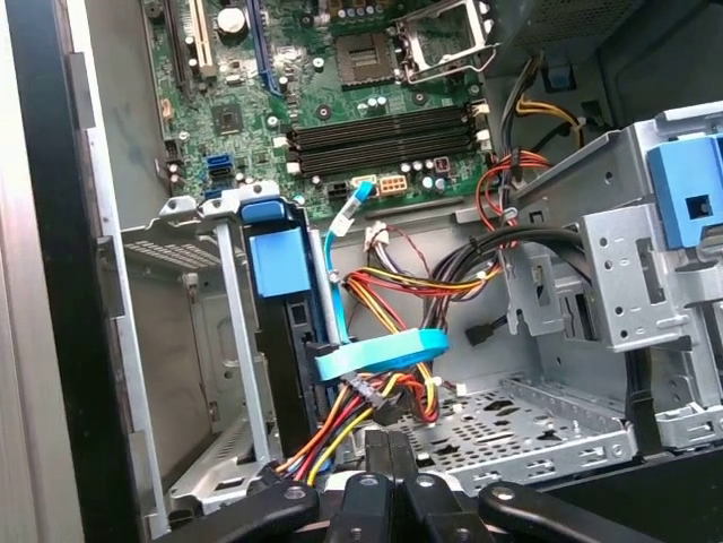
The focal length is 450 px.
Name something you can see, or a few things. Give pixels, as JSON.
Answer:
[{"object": "wires", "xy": [373, 283]}]

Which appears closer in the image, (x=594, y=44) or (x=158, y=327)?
(x=158, y=327)

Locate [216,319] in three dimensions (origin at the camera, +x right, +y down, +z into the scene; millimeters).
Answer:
(-109, 32, 335)

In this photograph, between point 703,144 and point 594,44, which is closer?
point 703,144

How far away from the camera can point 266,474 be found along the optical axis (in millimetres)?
167

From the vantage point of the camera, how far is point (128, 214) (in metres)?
0.25

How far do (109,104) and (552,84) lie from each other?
1.059 ft

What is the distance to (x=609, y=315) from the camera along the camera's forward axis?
0.620ft

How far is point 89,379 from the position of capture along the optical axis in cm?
16.3

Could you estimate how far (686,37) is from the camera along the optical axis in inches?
11.17

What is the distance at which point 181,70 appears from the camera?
323mm

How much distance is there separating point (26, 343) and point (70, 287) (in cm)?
22.2

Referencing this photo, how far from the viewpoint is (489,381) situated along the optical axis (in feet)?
1.12

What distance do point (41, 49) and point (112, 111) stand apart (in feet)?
0.27

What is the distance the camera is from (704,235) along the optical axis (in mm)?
187

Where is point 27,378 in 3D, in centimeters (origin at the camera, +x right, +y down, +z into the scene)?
(-24.8, 7.5, 32.7)

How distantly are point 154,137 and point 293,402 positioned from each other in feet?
0.77

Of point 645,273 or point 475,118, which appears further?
point 475,118
